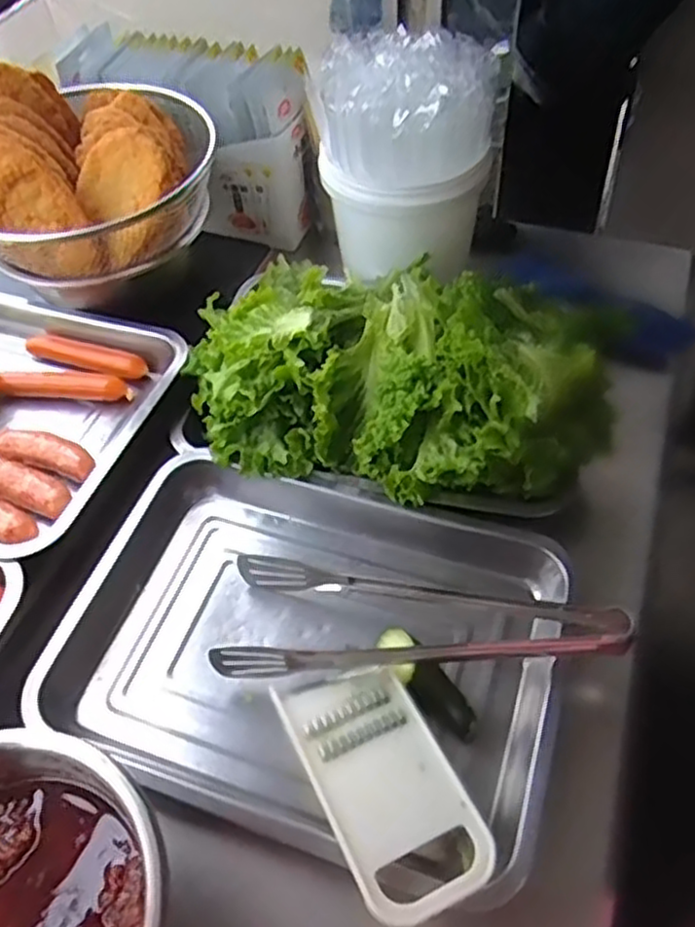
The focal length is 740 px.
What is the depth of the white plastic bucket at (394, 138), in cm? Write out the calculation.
Endpoints: (399, 25), (399, 269)
Real span ~ 23.5 cm
Apparent span = 269 - 25 = 244 px
Depth = focal length * real span / apparent span = 740 * 23.5 / 244 = 71.3 cm
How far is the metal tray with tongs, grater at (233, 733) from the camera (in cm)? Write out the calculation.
Endpoints: (31, 670), (543, 802)
Real span ~ 39.1 cm
Apparent span = sqrt((543 - 31)**2 + (802 - 670)**2) = 529 px
Depth = focal length * real span / apparent span = 740 * 39.1 / 529 = 54.7 cm
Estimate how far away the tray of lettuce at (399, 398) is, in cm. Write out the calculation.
Endpoints: (190, 351), (614, 425)
Real span ~ 37.0 cm
Apparent span = sqrt((614 - 190)**2 + (425 - 351)**2) = 430 px
Depth = focal length * real span / apparent span = 740 * 37.0 / 430 = 63.7 cm
